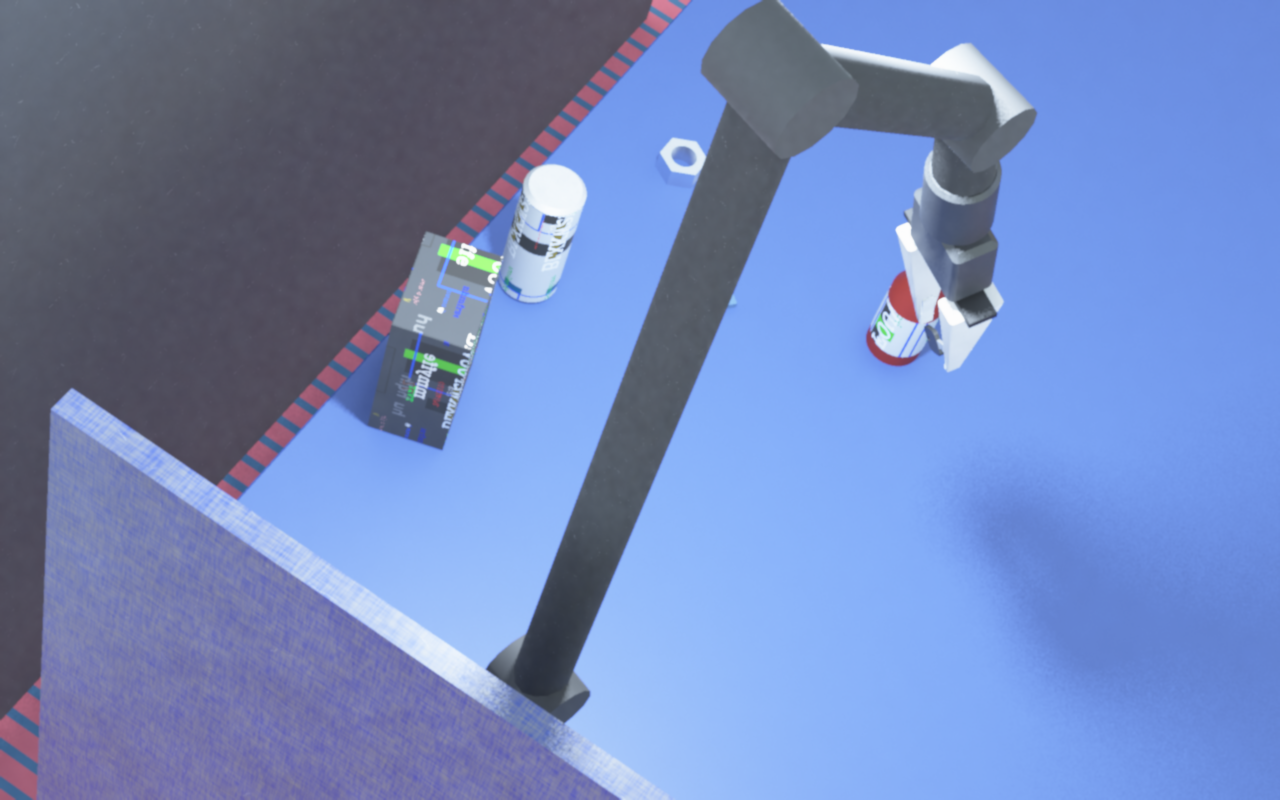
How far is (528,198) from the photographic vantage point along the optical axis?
203.4cm

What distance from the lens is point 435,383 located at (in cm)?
196.4

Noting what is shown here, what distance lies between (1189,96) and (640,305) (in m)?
0.650

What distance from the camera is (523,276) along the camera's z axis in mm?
2106

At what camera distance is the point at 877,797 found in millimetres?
1954

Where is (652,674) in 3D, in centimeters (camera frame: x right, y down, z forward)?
(1.0, 21.8, 197.0)

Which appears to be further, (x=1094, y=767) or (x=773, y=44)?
(x=1094, y=767)

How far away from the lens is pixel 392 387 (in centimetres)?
198.3

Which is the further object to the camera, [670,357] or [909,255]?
[909,255]

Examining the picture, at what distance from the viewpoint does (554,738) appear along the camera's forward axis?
1.474 m

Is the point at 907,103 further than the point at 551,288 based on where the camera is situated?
No

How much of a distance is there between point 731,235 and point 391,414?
2.557 ft

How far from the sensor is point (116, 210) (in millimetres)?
2249

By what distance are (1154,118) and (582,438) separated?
720mm

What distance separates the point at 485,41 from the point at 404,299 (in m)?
1.100

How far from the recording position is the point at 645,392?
1.413 metres

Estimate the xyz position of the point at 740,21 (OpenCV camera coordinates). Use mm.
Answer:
(48, -182, 1192)
